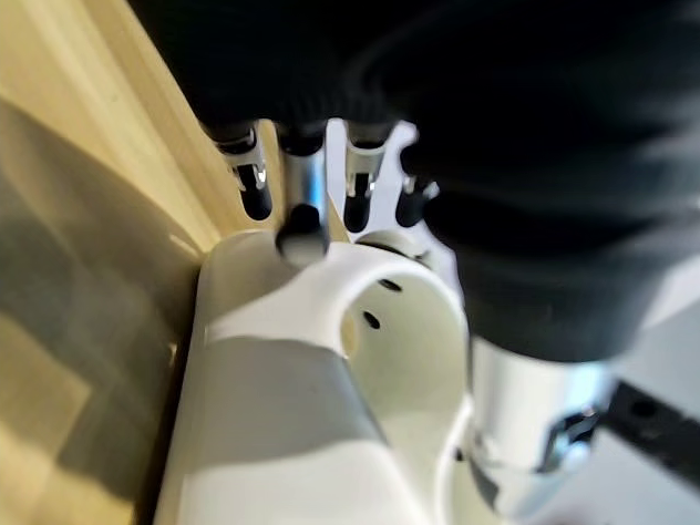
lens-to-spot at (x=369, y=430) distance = 9.7 centimeters
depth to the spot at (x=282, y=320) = 12.5 centimeters
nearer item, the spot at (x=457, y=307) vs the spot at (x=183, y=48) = the spot at (x=183, y=48)
